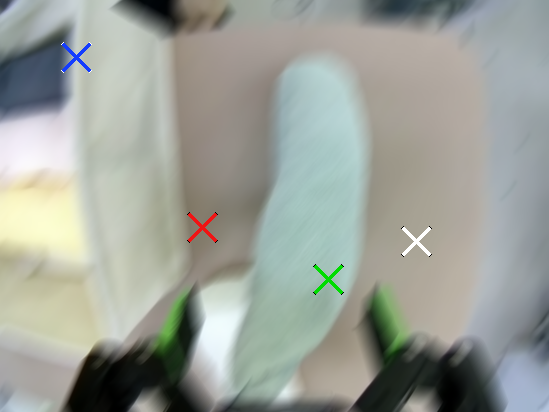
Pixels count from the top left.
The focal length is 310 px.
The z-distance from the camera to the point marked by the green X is 14.1 centimeters.
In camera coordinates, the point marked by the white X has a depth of 30.4 centimeters.
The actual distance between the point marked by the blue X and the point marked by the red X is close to 20.5 centimeters.
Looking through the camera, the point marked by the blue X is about 14.3 centimeters away.
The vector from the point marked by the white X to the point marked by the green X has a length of 20.4 centimeters.
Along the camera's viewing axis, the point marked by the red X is 31.1 centimeters out.
